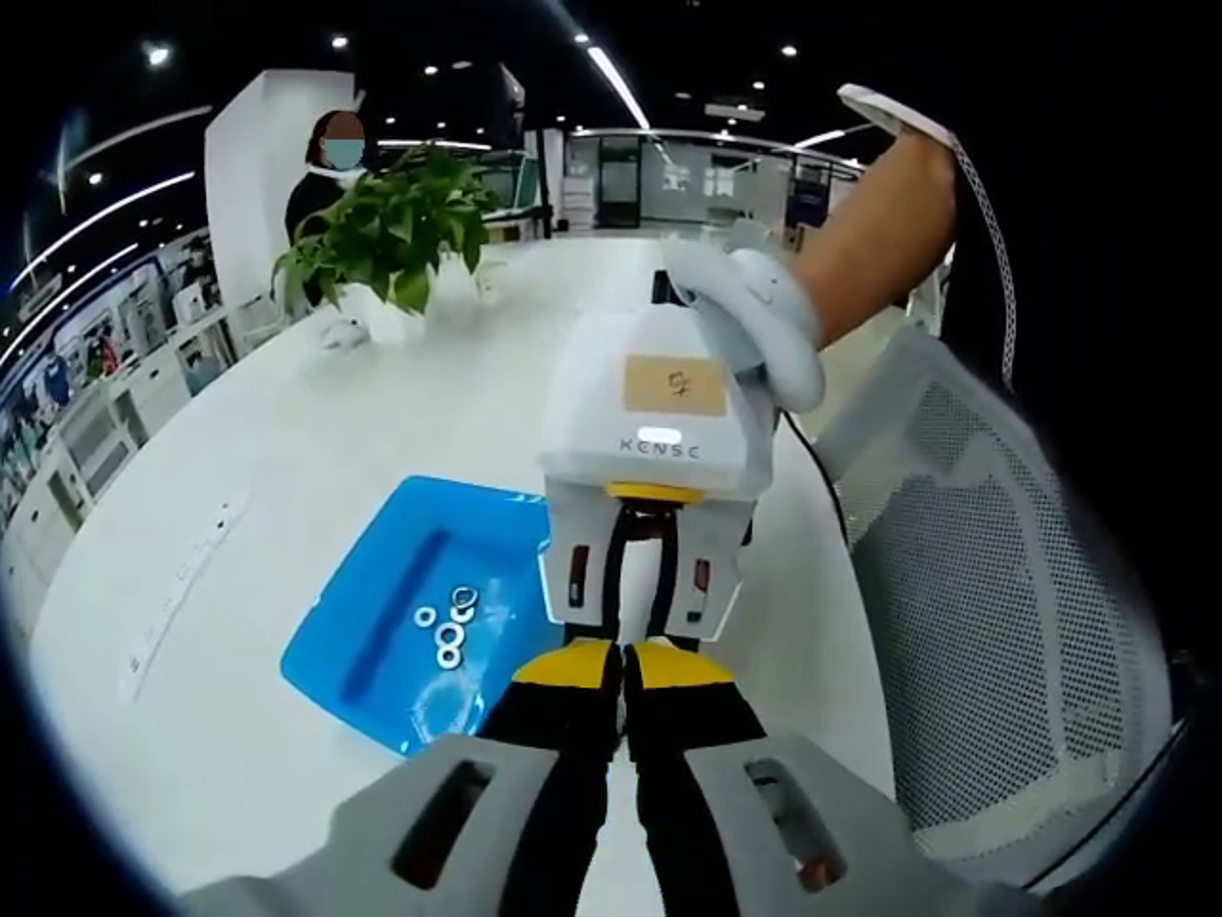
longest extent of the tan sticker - 2.5 cm
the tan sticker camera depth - 9.8 cm
